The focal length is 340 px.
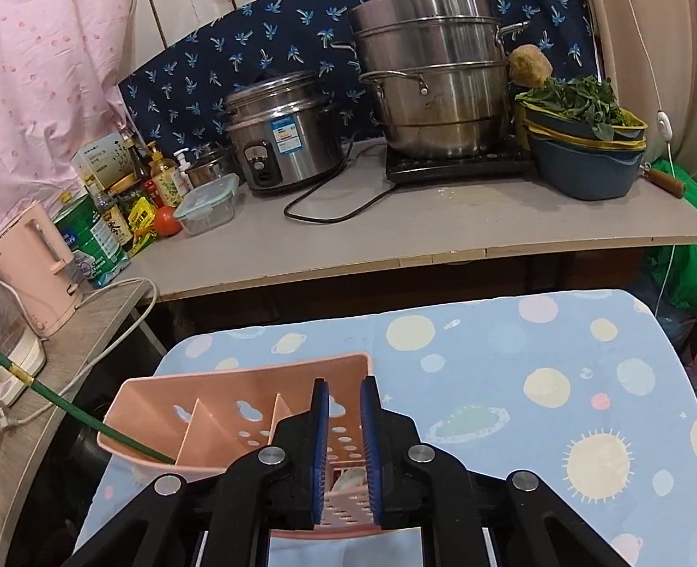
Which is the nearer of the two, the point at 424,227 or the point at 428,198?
the point at 424,227

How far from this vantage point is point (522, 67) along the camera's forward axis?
1.715 ft

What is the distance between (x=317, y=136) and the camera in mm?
683

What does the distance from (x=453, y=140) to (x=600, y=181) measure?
0.865ft

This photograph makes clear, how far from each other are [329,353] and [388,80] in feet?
1.49

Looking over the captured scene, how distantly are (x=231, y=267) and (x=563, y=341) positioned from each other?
48.6 centimetres

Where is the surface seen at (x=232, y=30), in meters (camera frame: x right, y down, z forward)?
(-0.317, -0.720, 0.714)

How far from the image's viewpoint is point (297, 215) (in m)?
0.62

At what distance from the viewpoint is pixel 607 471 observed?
178 millimetres

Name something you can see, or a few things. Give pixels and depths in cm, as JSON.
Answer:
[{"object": "green stick", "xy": [67, 408], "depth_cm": 14.5}, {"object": "caddy", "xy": [232, 420], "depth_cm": 21.3}]

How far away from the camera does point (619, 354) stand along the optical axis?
26.0cm

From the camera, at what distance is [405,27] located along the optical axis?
1.377 ft

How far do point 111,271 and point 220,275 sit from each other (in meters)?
0.38

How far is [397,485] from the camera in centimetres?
6.5

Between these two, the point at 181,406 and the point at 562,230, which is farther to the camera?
the point at 562,230

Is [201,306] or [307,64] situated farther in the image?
[307,64]

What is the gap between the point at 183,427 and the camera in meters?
0.23

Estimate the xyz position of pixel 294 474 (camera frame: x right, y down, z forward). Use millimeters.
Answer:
(-13, 44, 69)
